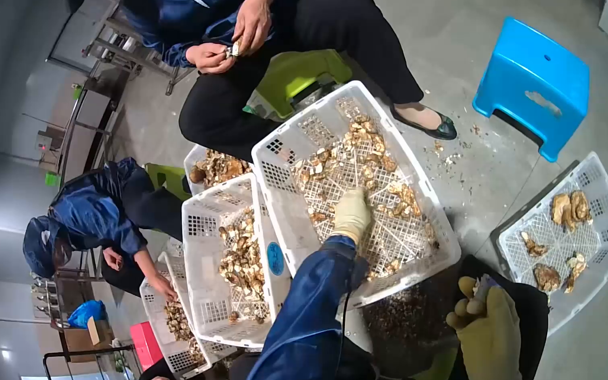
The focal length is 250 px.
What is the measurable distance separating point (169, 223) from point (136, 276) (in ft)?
1.575

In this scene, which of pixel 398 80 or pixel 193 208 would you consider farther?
pixel 193 208

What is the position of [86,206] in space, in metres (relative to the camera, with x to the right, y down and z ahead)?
(-0.876, 0.045, 0.699)

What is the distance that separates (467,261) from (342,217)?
1.428ft

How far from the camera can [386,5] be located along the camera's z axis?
908 millimetres

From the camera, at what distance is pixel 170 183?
1220 mm

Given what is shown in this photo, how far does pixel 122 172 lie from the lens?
0.881 m

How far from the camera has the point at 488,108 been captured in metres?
0.640

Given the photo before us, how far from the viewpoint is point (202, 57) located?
49.1 cm

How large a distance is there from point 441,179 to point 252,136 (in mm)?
615

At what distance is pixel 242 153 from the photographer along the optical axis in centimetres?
66.9

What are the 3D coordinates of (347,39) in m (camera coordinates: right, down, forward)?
(0.097, -0.352, 0.488)

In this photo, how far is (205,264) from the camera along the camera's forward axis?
80.3 centimetres

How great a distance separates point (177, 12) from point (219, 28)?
13.6 cm

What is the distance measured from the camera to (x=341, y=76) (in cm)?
97.5

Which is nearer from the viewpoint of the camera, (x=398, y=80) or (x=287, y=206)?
(x=398, y=80)

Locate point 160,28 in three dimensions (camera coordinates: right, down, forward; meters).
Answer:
(-0.422, -0.485, 0.516)

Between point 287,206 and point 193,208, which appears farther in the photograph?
point 193,208

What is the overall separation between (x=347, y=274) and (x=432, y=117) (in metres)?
0.593

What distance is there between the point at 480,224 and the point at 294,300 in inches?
25.49

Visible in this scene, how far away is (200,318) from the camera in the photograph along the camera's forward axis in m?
0.705
